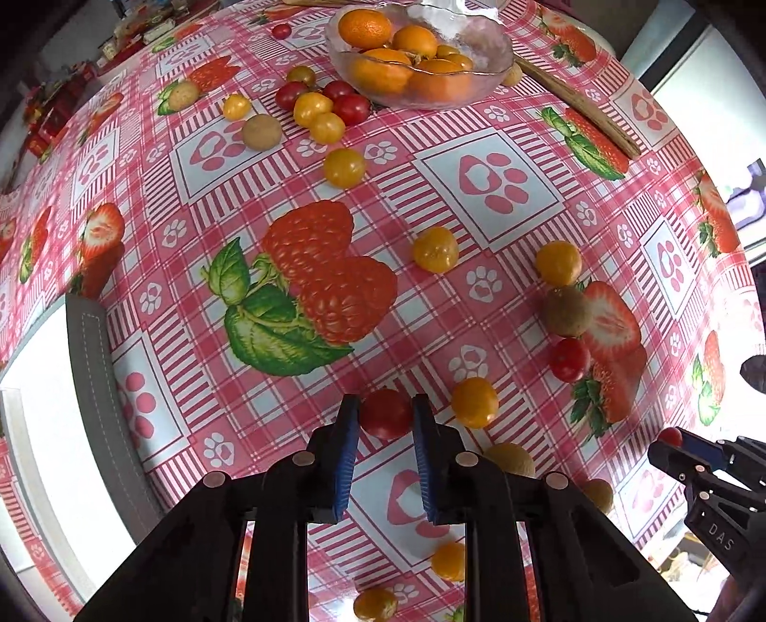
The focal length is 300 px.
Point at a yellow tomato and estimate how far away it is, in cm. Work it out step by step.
Position in the image: (474, 402)
Opposite edges: (453, 412), (497, 394)
Span in the image = √((497 - 453)² + (412 - 394)²) = 48 px
Real span ≈ 2.0 cm
Depth = focal length × real span / span in the image = 300 × 2.0 / 48 = 12.5 cm
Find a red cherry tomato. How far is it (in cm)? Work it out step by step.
Position in the image: (386, 413)
Opposite edges: (385, 387), (385, 440)
Span in the image = 440 - 387 = 53 px
Real span ≈ 2.2 cm
Depth = focal length × real span / span in the image = 300 × 2.2 / 53 = 12.5 cm
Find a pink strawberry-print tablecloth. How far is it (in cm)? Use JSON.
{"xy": [489, 182], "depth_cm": 15.0}
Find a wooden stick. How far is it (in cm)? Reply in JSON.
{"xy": [592, 112], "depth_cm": 16.2}
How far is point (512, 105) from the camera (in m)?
0.164
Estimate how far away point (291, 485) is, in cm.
6.4
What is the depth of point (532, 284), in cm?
14.3
